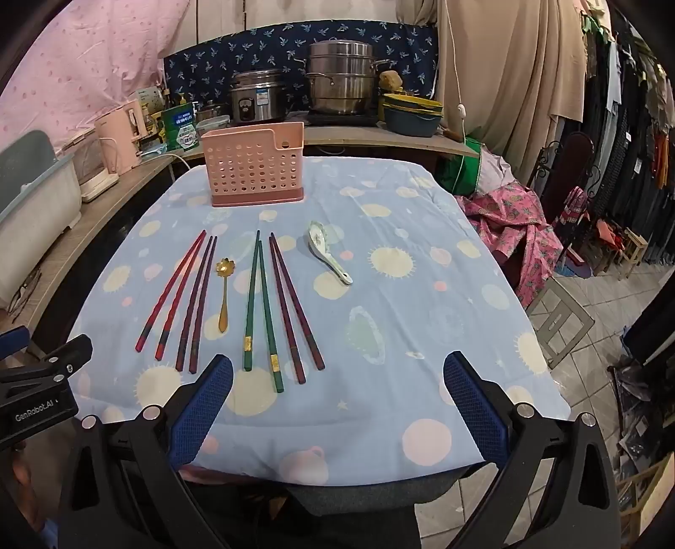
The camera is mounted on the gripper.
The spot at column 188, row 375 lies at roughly 23 cm from the camera.
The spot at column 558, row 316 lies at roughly 71 cm from the camera.
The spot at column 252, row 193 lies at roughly 45 cm from the camera.
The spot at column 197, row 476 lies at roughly 17 cm from the camera.
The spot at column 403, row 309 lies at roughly 30 cm from the camera.
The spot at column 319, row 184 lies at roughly 53 cm from the camera.
